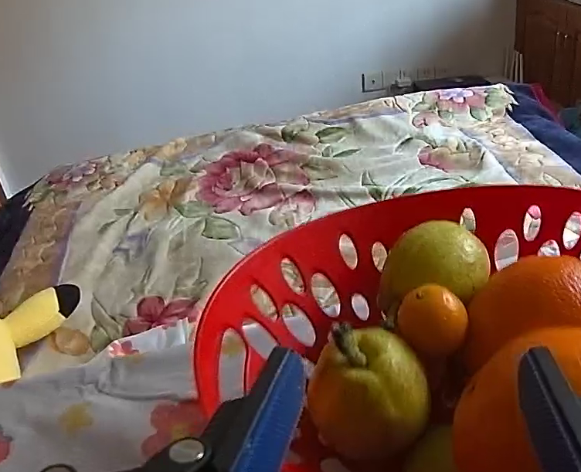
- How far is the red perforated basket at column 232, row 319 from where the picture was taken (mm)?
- Looks like 219 mm.
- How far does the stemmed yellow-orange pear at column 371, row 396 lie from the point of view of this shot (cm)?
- That's 18.4 cm.
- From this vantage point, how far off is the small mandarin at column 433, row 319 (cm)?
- Close to 20.7 cm.
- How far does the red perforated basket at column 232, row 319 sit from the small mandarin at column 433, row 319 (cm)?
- About 9.3 cm, straight-line.
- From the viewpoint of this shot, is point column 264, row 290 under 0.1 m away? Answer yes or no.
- No.
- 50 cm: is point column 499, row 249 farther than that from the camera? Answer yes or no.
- No.
